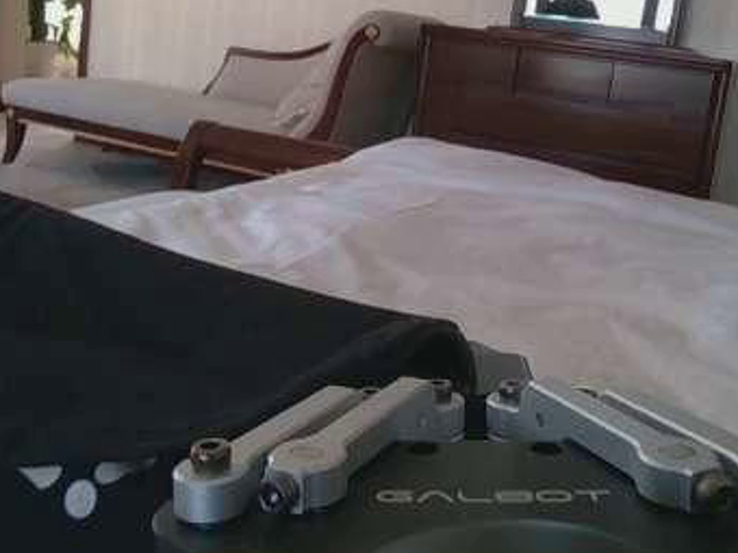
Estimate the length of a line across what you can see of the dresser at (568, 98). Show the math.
Physical span ≈ 114.3 cm
Opposite edges: (420, 69), (720, 129)
Span in the image = √((720 - 420)² + (129 - 69)²) = 306 px
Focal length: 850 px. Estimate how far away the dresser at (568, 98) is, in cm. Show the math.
Distance from the camera = focal length · physical span / span in the image = 850 · 114.3 / 306 = 317.5 cm
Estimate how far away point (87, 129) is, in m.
3.713
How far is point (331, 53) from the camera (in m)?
3.409
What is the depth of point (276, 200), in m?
1.140
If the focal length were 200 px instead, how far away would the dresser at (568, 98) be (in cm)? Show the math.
Distance from the camera = focal length · physical span / span in the image = 200 · 114.3 / 306 = 74.7 cm
